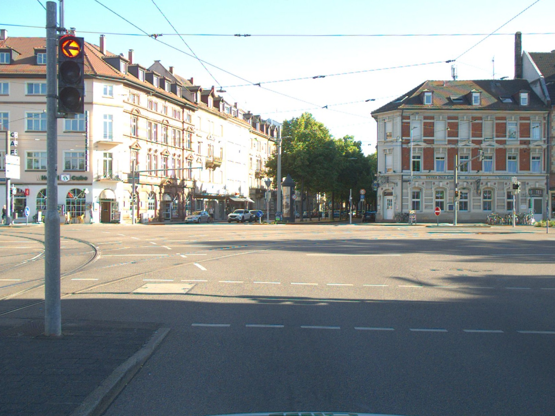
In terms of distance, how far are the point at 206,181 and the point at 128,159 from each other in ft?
67.4

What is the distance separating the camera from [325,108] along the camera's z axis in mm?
23636

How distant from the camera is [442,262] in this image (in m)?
14.8

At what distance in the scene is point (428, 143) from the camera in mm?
57686

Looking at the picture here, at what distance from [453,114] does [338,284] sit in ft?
168

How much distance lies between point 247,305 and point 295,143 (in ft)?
197

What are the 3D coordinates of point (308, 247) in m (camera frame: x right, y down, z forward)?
(1.05, 1.29, 19.15)

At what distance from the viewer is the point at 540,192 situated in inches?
2286

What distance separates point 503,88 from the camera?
61015 millimetres

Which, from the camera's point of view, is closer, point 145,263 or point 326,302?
point 326,302

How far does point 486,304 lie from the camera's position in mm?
8861

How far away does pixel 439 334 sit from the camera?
6.77m

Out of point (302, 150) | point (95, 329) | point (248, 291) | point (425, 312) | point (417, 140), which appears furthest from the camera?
point (302, 150)

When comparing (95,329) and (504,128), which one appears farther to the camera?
(504,128)

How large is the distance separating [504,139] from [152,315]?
5691 centimetres

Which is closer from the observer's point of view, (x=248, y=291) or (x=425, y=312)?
(x=425, y=312)

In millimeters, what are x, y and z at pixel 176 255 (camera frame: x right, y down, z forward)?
(-2951, 1314, 16403)

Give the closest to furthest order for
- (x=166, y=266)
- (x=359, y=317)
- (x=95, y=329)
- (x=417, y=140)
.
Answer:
(x=95, y=329)
(x=359, y=317)
(x=166, y=266)
(x=417, y=140)

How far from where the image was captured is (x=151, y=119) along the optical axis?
65102 millimetres

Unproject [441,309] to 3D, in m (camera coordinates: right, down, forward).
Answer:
(2.49, 1.46, 8.47)

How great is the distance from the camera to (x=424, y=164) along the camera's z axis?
189ft

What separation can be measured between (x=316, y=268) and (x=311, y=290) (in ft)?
11.4

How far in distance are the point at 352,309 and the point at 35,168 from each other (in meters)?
56.0
